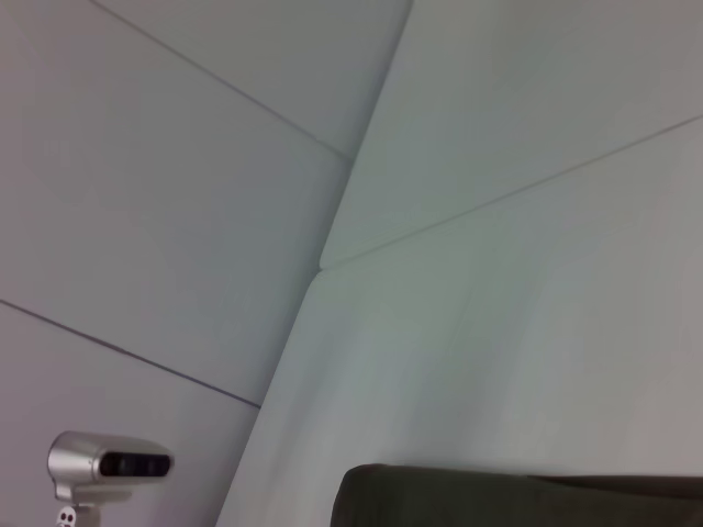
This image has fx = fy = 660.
1. Estimate the real-world distance between the point at [354, 302] and the point at [642, 24].
A: 31.3 inches B: 62.6 inches C: 15.7 inches D: 7.8 inches
C
2. Estimate the real-world distance between the point at [679, 356] and the point at [560, 384].
A: 3.2 inches B: 6.6 inches C: 28.6 inches D: 13.7 inches
A
3. Estimate the real-world distance between the point at [54, 326] and the point at [52, 35].
A: 7.1 inches B: 14.2 inches C: 28.2 inches
B
4. Please tell me the depth of the point at [52, 35] as seen from the camera.
A: 32.8 inches B: 23.4 inches C: 64.7 inches D: 46.1 inches
A
5. How far is the point at [54, 326] from me, looking through this camera?
A: 4.6 inches B: 31.3 inches C: 16.5 inches D: 8.7 inches
B
6. Is the distance from the camera to the point at [679, 356] greater than the distance to the point at [642, 24]?
A: Yes B: No
B
7. the point at [354, 302] further than 21 inches from cam
A: Yes B: No
A
8. Find out if the point at [575, 64] is farther than 10 inches from the camera
A: No B: Yes
B
